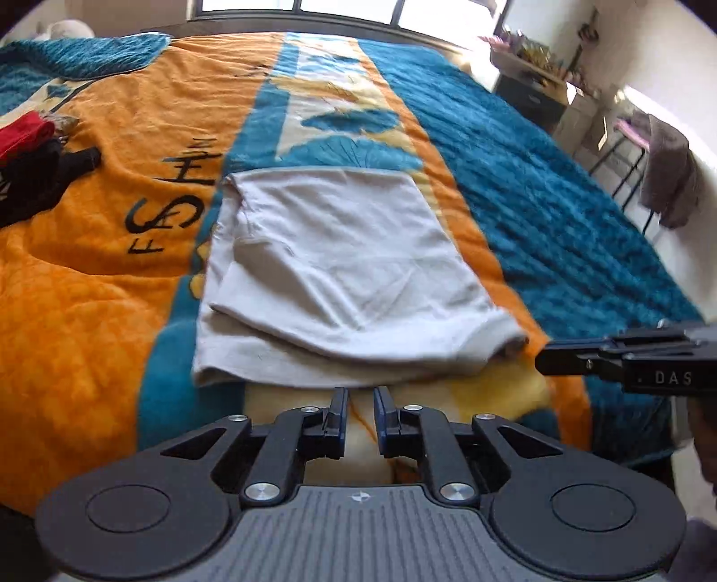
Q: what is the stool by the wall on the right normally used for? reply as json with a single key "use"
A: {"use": "sitting on"}
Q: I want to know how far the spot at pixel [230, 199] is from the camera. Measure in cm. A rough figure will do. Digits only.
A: 30
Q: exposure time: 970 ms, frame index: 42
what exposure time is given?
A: 970 ms
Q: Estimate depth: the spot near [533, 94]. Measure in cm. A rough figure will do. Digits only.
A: 154
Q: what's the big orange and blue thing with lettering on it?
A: a bedspread or blanket
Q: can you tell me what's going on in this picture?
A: a dark two-fingered gripper is facing a partly folded pale cloth lying on a colourful bed, with more clothes off to the left and part of another device on the right.
